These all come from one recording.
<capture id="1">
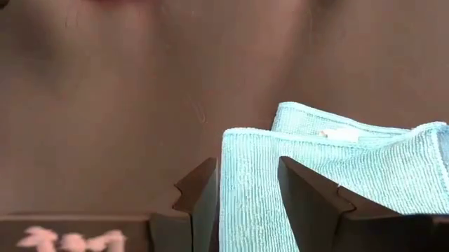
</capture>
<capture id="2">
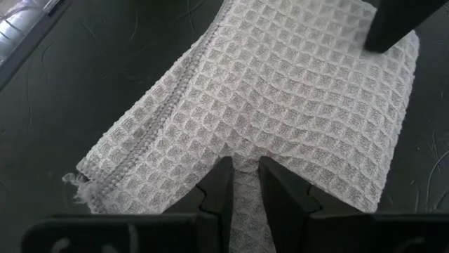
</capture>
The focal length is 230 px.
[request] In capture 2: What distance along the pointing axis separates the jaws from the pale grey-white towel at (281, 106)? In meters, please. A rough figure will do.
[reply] I'd say 0.02 metres.
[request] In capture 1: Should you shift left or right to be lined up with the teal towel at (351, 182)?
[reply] Hmm, right.
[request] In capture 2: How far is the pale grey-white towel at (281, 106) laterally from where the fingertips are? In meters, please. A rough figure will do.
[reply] 0.02 metres to the right, roughly.
